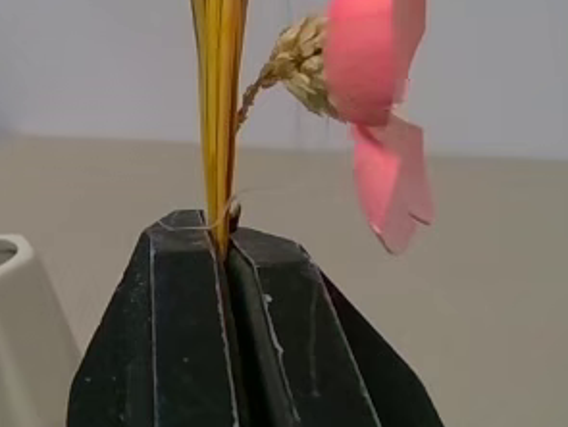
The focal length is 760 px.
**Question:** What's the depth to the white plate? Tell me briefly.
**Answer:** I don't see the white plate anywhere in the frame.

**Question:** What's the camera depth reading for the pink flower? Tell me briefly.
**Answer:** The pink flower sits about 8 centimeters away.

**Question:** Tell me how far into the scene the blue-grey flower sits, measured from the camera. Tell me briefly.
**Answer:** I can't tell, because I don't see any blue-grey flower.

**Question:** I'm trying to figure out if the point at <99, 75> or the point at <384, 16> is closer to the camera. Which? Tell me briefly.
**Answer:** The point at <384, 16>, by the look of it.

